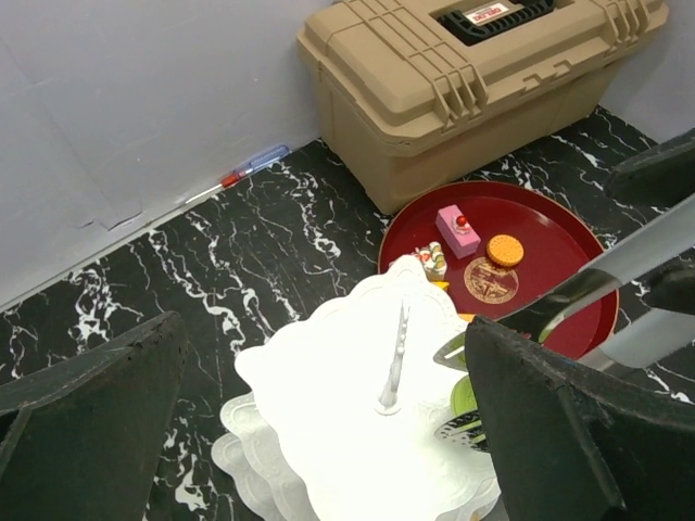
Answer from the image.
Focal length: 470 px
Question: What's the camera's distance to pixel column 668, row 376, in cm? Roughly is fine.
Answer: The camera is 57 cm from pixel column 668, row 376.

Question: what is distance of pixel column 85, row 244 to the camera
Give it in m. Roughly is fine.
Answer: Roughly 0.65 m from the viewpoint.

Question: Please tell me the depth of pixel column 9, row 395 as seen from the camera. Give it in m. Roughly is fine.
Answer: It's roughly 0.08 m from the lens.

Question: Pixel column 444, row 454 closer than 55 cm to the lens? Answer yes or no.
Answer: Yes

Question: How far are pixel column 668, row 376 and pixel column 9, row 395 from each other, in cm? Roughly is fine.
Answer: That's roughly 67 cm.

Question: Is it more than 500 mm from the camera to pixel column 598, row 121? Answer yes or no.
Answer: Yes

